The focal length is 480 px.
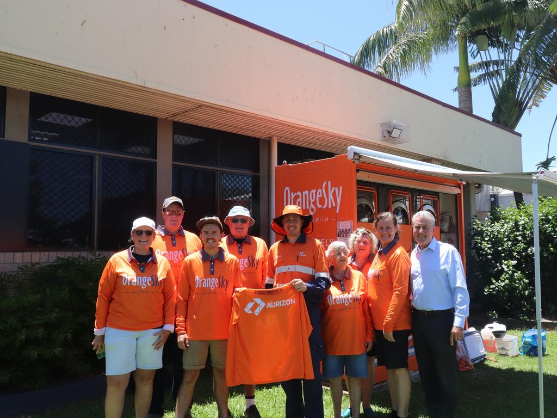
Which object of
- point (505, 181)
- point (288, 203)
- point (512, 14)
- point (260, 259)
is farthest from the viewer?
point (512, 14)

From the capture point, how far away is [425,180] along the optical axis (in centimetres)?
680

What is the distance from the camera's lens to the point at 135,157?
680cm

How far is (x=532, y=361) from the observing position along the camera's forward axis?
22.4 ft

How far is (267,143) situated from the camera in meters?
8.39

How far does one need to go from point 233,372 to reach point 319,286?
0.99 metres

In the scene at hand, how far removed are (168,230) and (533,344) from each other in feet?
18.9

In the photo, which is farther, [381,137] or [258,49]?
[381,137]

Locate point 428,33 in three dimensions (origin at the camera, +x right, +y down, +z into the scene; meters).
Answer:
(5.04, -5.87, 16.11)

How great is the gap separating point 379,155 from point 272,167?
2833 millimetres

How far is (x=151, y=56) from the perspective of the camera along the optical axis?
5.95 m

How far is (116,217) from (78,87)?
179cm

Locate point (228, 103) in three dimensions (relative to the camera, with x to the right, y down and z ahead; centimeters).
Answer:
(-69, -146, 663)

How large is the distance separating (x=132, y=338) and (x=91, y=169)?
3273mm

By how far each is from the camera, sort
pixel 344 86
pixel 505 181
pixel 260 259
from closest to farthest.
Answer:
pixel 260 259 < pixel 505 181 < pixel 344 86

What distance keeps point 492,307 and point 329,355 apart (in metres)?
7.40

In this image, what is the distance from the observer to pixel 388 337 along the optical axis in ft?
13.7

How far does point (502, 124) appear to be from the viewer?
51.5 ft

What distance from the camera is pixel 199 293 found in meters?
4.01

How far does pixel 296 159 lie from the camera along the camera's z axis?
8.96m

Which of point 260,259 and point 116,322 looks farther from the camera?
point 260,259

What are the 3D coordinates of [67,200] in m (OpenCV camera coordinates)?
(-2.70, -0.11, 6.14)

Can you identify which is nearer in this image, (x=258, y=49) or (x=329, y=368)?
(x=329, y=368)
